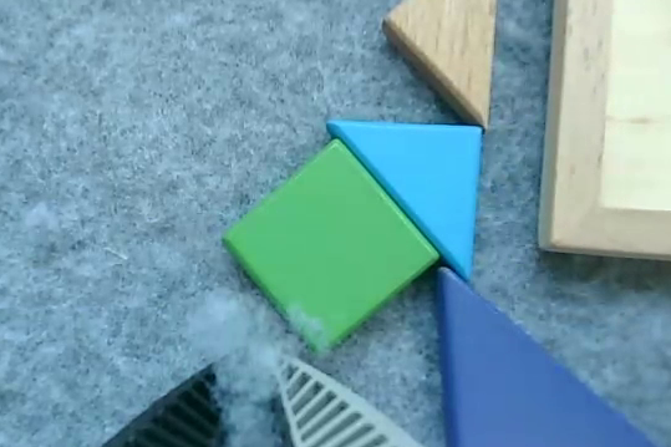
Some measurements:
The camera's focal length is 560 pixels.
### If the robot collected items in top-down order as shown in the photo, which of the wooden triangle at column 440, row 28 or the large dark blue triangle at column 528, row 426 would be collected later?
the large dark blue triangle

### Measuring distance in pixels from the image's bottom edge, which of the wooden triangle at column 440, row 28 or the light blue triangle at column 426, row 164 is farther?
the wooden triangle

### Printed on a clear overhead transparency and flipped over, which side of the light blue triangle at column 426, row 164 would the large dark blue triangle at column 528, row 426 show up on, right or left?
left

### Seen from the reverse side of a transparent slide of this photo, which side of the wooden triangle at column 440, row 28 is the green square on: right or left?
right

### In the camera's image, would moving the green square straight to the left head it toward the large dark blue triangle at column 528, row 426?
no

